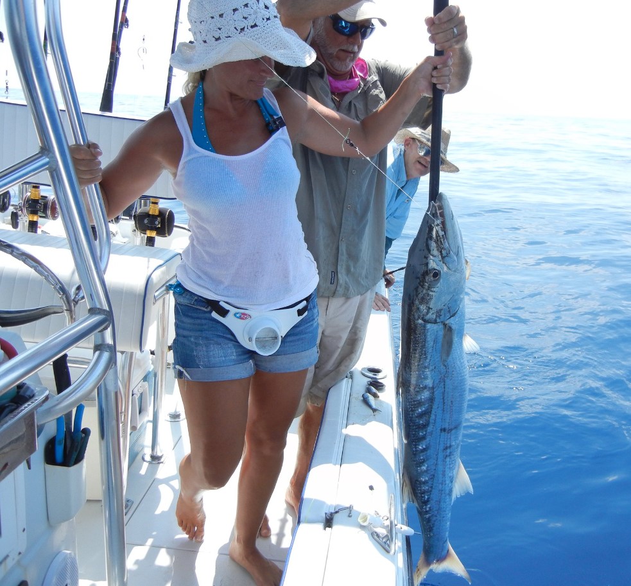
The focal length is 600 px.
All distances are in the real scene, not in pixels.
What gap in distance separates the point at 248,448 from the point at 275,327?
0.56m

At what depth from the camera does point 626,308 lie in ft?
23.2

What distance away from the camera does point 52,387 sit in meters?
2.39

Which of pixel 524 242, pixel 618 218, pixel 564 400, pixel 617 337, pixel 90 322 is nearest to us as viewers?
pixel 90 322

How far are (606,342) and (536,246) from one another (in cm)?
313

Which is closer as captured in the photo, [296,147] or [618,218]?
[296,147]

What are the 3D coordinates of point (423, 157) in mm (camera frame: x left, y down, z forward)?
(-529, -664, 2930)

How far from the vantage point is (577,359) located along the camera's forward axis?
5.83m

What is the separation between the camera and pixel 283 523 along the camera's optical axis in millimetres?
2496

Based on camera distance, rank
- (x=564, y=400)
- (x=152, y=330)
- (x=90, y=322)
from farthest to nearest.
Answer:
(x=564, y=400) > (x=152, y=330) > (x=90, y=322)

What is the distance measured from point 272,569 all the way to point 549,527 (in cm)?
228

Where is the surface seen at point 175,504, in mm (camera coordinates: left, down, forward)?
(599, 907, 2557)

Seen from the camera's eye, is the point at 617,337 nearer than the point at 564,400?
No

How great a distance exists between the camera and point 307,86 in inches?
84.6

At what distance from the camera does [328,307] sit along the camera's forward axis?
2.35m

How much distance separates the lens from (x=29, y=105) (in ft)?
3.39

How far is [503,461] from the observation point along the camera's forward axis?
439 cm

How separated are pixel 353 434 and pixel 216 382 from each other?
2.12ft

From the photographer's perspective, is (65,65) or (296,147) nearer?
(65,65)

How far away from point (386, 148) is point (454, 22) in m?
0.74

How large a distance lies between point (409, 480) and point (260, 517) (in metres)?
0.56

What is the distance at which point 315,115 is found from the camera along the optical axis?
201cm

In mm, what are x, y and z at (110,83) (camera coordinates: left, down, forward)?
(1469, -1501, 4285)
